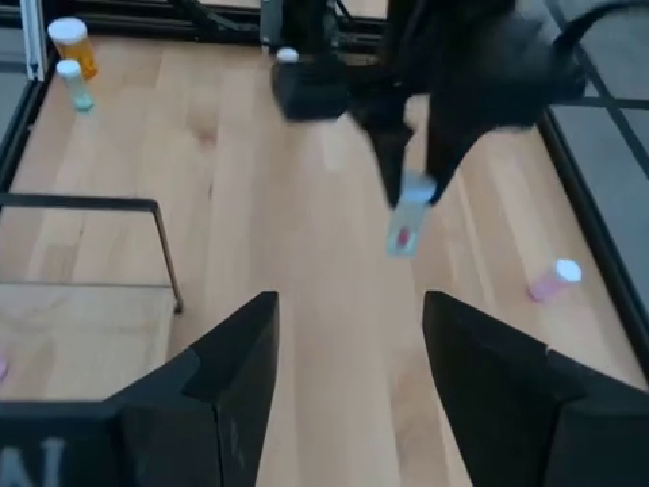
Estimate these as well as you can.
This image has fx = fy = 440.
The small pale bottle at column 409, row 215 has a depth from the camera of 31.8 cm.
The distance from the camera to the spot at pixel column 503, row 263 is 54.6 cm.
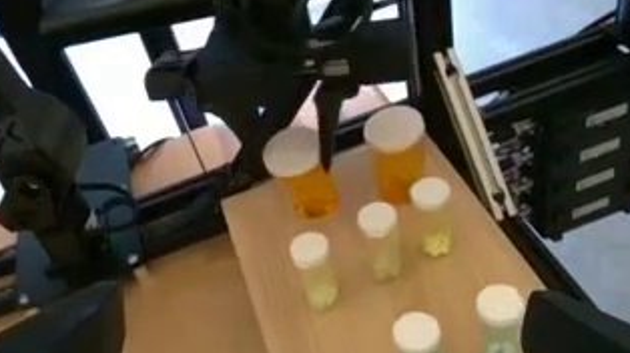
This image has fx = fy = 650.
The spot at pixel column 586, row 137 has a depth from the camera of 68.1 cm.
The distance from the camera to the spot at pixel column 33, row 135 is 49.3 cm.
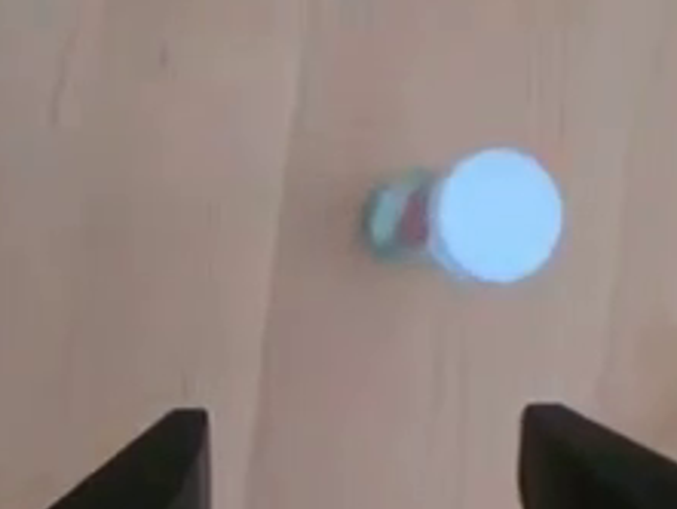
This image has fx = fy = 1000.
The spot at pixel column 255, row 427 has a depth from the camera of 25.4 cm.
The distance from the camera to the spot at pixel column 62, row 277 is 24.2 cm.
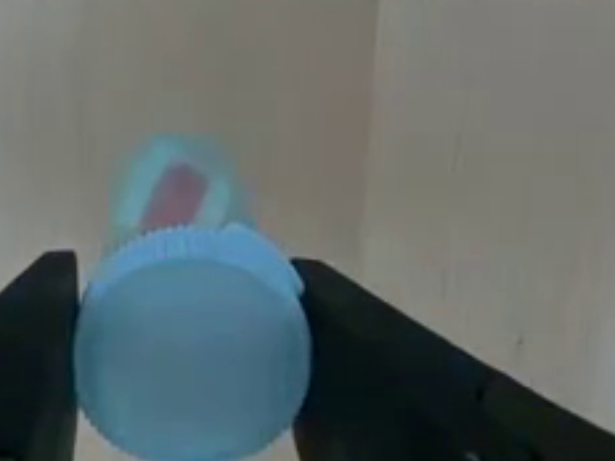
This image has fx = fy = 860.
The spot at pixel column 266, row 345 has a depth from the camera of 9.2 cm.
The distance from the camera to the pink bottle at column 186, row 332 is 9.0 cm.
